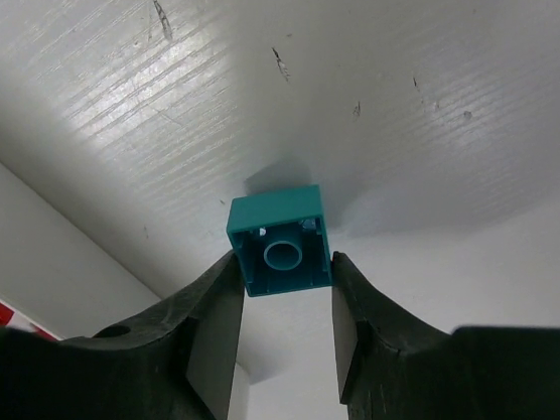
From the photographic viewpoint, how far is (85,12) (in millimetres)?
116

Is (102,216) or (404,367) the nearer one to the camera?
(404,367)

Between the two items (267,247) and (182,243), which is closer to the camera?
(267,247)

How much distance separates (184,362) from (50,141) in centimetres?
10.3

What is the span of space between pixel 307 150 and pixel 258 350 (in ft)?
0.380

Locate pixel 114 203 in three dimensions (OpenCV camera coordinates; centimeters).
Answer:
(-6.3, -0.2, 15.4)

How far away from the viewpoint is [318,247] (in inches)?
5.67

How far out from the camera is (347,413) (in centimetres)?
8.8

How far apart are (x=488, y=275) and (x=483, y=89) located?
8.7 cm

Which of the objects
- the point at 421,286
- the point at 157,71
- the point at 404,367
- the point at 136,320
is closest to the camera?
the point at 404,367

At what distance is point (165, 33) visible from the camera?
11.8 cm

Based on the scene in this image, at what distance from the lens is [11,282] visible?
12.7cm

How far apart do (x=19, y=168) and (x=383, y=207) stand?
134 mm

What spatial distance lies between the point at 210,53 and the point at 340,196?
0.067m

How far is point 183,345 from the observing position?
0.247ft

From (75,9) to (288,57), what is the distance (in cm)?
6.2

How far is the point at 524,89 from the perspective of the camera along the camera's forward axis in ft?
0.401

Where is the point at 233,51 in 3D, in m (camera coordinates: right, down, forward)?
(-0.014, -0.048, 0.120)

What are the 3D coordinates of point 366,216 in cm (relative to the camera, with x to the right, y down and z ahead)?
(3.4, 0.2, 15.3)

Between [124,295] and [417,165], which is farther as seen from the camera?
[124,295]

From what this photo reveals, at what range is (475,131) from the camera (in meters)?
0.131

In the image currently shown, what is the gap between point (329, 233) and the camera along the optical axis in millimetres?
159

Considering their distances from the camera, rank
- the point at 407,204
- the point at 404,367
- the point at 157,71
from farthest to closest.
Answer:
the point at 407,204, the point at 157,71, the point at 404,367
